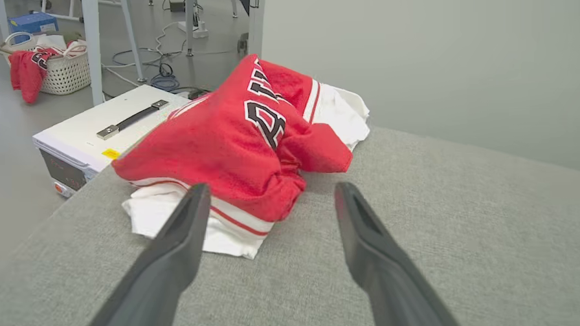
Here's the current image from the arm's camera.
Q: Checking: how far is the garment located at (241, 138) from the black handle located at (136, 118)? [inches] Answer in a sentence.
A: The distance separating the garment located at (241, 138) and the black handle located at (136, 118) is roughly 23.9 inches.
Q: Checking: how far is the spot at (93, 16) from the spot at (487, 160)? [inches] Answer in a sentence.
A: The distance separating the spot at (93, 16) and the spot at (487, 160) is roughly 39.4 inches.
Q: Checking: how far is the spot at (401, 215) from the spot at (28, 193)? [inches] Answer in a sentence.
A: The distance separating the spot at (401, 215) and the spot at (28, 193) is roughly 35.6 inches.
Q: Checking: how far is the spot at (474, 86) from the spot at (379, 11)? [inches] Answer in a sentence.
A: The distance separating the spot at (474, 86) and the spot at (379, 11) is roughly 8.2 inches.
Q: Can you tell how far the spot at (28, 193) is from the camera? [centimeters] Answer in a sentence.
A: In camera coordinates, the spot at (28, 193) has a depth of 74.6 centimeters.
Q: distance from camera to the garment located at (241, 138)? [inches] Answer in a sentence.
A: The garment located at (241, 138) appears at a camera distance of 8.6 inches.
